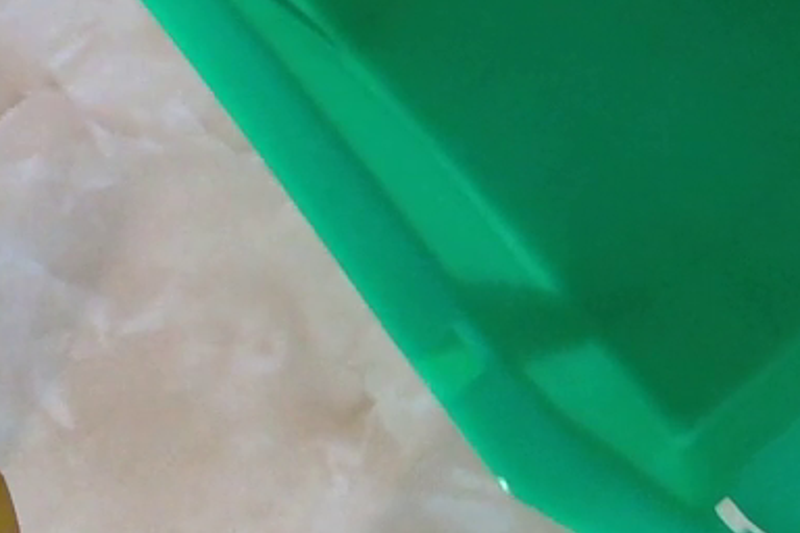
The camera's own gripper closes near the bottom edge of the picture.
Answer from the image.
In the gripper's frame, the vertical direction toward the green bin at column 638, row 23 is up.
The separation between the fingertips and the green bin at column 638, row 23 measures 0.123m.
